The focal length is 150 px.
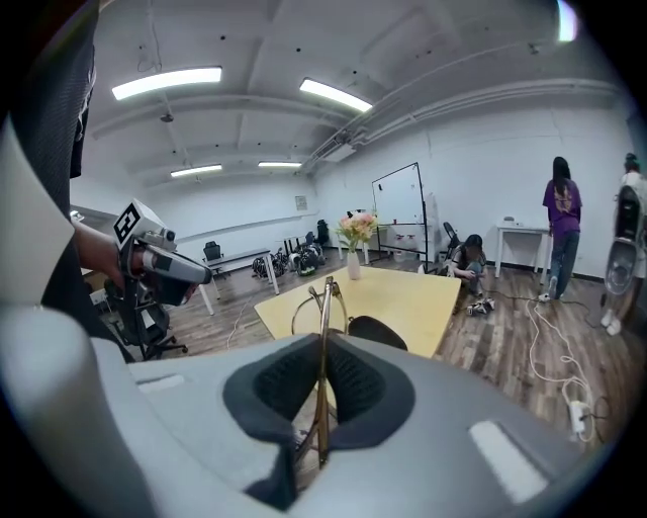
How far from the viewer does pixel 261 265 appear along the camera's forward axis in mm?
3672

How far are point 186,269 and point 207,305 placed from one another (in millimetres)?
2524

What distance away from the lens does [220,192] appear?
419.8cm

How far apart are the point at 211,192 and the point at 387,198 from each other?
5142mm

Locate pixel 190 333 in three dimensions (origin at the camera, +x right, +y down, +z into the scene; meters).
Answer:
(-1.817, 1.003, 1.548)

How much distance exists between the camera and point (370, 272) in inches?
30.30

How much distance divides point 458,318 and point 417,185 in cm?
183.3

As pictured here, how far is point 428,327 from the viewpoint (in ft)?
1.041

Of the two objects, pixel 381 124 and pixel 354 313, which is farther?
pixel 381 124

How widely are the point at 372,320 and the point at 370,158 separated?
4.402 meters

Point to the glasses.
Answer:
[324,304]

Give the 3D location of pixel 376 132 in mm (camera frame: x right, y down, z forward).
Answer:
(1154, -2826, 2694)

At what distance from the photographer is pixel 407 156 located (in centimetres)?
272.1

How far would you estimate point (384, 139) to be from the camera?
3.020 meters

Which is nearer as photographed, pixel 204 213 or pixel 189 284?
pixel 189 284

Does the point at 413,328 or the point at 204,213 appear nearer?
the point at 413,328

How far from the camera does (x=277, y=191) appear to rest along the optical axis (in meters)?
5.194

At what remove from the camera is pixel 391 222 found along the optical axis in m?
2.719
